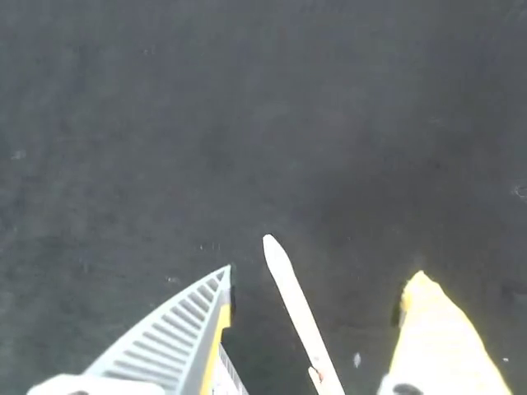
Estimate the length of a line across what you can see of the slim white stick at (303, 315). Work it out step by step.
Real size ≈ 1.3 cm
Endpoints: (291, 320), (311, 312)
Size in pixels = √((311 − 291)² + (320 − 312)²) = 22 px
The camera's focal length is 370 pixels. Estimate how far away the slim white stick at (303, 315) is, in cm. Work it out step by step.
Depth = focal length × real size / size in pixels = 370 × 1.3 / 22 = 21.9 cm
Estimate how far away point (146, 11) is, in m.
0.17
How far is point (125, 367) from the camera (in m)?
0.08
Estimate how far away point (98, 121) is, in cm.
17.7
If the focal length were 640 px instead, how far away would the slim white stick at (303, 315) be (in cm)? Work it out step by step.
Depth = focal length × real size / size in pixels = 640 × 1.3 / 22 = 37.8 cm
